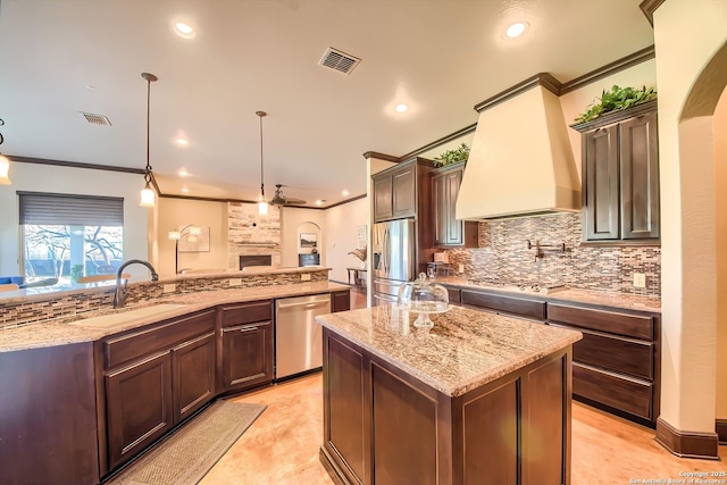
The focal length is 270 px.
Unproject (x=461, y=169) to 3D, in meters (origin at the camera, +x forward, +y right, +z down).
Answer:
(3.43, 1.26, -0.93)

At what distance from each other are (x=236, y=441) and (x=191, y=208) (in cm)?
742

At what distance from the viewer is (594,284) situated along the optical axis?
2580mm

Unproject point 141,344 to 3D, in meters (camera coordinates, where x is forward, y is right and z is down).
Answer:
(1.76, -1.45, 0.67)

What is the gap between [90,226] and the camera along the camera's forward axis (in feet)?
15.7

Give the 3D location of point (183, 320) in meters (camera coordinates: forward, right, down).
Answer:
(2.08, -1.40, 0.61)

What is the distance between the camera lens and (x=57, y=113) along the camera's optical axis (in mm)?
3010

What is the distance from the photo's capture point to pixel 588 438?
1.91 metres

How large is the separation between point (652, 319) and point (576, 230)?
1046 mm

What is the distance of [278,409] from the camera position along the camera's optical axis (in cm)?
234

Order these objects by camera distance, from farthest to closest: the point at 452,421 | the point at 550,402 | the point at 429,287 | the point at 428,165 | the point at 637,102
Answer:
the point at 428,165, the point at 637,102, the point at 429,287, the point at 550,402, the point at 452,421

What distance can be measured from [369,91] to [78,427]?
10.6 ft

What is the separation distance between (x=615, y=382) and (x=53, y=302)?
4.09 meters

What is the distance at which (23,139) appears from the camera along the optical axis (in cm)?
369

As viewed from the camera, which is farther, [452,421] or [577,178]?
[577,178]

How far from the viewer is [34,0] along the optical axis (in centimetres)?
161

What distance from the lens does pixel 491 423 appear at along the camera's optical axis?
1.04 m

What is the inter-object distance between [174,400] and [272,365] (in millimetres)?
858

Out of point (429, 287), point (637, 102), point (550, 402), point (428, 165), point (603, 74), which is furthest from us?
point (428, 165)

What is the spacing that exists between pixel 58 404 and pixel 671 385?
12.2 ft

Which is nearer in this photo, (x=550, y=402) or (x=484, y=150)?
(x=550, y=402)

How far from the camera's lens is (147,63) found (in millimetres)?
2186

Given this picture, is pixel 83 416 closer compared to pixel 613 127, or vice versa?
pixel 83 416
